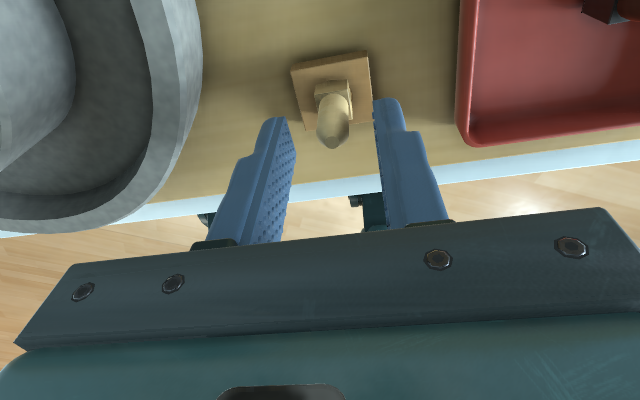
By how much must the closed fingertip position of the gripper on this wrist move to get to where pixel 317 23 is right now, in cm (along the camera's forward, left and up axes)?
(1.0, 0.6, 5.1)

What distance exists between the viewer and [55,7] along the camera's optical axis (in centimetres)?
13.5

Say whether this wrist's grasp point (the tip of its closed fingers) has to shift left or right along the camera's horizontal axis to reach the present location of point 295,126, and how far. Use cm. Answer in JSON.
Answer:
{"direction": "left", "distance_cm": 1.9}

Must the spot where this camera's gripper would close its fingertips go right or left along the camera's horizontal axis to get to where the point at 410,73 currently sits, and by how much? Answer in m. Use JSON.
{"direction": "right", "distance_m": 0.040}

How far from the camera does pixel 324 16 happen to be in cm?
15.8

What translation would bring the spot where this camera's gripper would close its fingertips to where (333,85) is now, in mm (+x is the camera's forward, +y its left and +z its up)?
(14, -1, 24)

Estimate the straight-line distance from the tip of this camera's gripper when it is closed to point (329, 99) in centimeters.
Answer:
1.6

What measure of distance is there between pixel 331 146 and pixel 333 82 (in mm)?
43

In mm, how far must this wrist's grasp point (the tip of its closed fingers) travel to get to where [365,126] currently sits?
50

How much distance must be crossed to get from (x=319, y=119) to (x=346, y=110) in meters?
0.015

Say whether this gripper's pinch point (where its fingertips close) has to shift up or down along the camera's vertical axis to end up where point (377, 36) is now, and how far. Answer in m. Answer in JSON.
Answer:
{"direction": "up", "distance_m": 0.046}

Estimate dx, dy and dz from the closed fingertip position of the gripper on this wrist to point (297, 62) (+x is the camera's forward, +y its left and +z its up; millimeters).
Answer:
(23, 17, 38)

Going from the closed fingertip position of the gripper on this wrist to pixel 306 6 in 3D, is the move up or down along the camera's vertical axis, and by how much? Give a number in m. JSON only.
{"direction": "up", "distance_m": 0.057}

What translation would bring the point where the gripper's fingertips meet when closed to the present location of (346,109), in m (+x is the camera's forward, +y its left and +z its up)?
(0.005, -0.007, 0.010)

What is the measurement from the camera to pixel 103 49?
0.145 m

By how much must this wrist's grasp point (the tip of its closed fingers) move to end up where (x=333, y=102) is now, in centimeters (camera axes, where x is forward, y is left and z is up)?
(0.3, -0.1, 1.2)

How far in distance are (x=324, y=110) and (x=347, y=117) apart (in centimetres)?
1.0

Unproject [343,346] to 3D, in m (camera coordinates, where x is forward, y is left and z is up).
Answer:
(0.050, -0.003, -0.022)

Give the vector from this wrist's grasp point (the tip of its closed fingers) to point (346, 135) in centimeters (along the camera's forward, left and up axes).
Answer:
(-0.6, -0.6, -0.4)

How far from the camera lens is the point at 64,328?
6.5 cm
